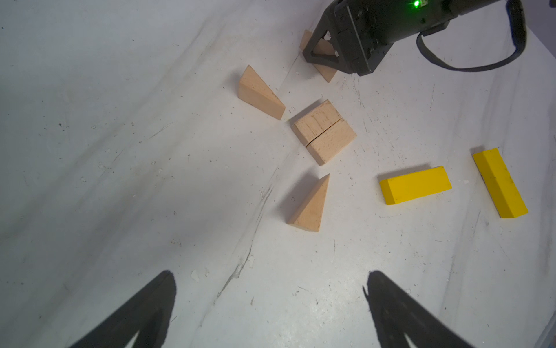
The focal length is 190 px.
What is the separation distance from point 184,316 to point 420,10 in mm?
325

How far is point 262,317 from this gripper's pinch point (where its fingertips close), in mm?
129

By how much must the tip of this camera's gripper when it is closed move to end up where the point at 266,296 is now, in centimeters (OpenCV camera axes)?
(-0.7, 6.8, 10.2)

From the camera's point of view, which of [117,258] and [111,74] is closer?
[117,258]

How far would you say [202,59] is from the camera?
0.249 meters

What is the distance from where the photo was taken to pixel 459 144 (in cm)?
29.3

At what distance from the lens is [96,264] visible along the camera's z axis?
17.9cm

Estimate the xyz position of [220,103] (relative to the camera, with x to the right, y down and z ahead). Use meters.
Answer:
(-0.065, -0.078, 0.239)

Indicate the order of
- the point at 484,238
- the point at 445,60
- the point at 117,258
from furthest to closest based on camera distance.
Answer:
the point at 445,60, the point at 484,238, the point at 117,258

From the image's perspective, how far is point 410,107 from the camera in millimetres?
293

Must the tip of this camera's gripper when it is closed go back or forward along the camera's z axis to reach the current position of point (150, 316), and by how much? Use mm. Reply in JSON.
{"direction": "back", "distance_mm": 18}

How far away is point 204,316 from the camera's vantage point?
18.4 centimetres

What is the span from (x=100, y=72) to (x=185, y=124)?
110 mm

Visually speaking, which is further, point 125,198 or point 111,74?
point 111,74

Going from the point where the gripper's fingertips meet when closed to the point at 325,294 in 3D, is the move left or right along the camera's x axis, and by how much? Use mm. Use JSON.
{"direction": "right", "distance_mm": 55}

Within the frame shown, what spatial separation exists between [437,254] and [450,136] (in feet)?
0.547

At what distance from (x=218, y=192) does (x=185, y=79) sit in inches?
5.41

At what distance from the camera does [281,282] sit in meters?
0.203

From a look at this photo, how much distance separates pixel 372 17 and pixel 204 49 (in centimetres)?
19.7

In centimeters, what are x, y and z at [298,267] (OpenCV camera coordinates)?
(2.7, 9.7, 20.9)

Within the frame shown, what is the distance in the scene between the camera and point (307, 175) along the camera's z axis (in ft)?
0.776

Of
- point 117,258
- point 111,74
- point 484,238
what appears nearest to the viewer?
point 117,258

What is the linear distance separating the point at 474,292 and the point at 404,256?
9.9cm

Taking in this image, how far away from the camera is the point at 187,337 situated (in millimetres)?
178

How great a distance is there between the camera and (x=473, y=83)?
1.092ft

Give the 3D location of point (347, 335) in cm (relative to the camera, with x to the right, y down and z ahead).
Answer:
(7.6, 15.9, 20.1)

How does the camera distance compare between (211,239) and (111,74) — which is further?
(111,74)
